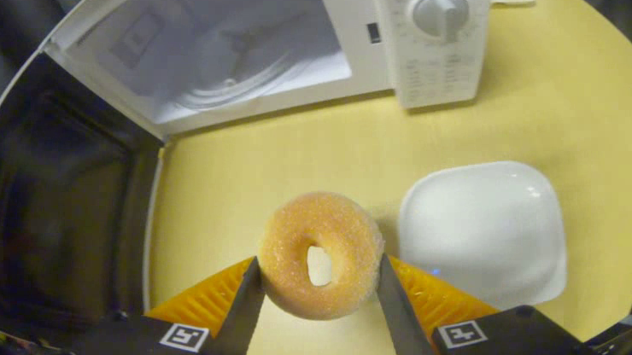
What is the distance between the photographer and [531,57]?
234 millimetres

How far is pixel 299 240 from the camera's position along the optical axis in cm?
13.4

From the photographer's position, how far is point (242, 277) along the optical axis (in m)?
0.12

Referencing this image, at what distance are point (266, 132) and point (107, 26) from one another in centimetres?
26.1

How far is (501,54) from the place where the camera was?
0.25 metres

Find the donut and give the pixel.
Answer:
(321, 256)

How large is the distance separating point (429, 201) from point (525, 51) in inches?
10.56

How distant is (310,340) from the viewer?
21.6cm

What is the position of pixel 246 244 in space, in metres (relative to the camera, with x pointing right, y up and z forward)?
(-0.074, -0.082, 0.277)

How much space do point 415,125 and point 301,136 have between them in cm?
12.8

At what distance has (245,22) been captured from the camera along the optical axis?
290 mm

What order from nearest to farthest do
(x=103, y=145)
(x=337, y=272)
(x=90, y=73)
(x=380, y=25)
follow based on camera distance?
(x=337, y=272) → (x=380, y=25) → (x=90, y=73) → (x=103, y=145)

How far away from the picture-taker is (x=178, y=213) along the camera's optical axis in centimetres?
32.5

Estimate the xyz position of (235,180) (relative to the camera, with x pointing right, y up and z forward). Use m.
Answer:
(-0.096, -0.005, 0.314)

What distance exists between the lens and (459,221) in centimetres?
21.3

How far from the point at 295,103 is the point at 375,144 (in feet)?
0.36

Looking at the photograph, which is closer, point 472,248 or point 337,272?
point 337,272

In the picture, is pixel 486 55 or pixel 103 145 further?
pixel 103 145
